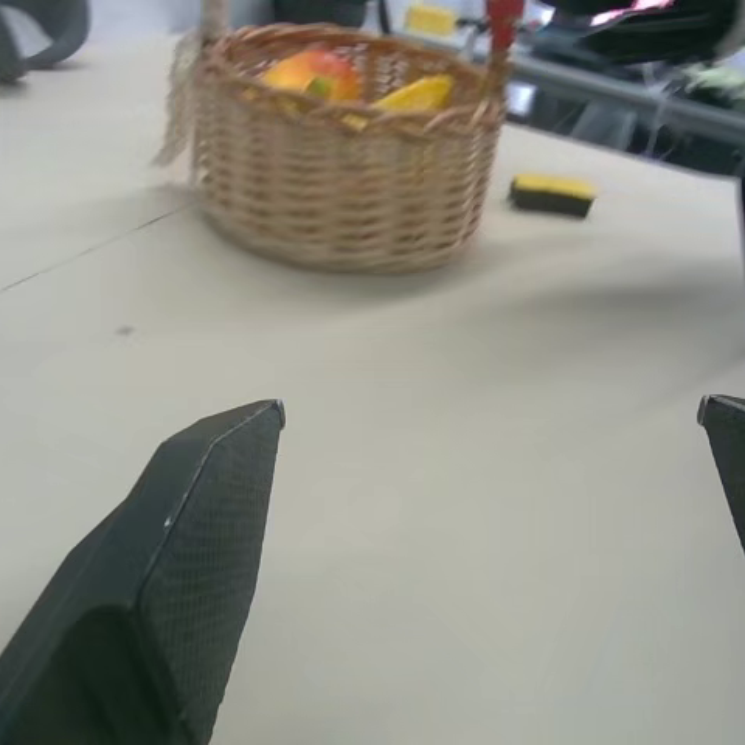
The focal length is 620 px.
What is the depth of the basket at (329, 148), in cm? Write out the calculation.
Real size ≈ 16.5 cm
Edge pixels: (195, 125), (487, 175)
Size in the image = √((487 - 195)² + (175 - 125)²) = 296 px
Depth = focal length × real size / size in the image = 620 × 16.5 / 296 = 34.6 cm
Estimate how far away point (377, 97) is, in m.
0.446
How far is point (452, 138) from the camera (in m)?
0.317
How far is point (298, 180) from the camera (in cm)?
31.5
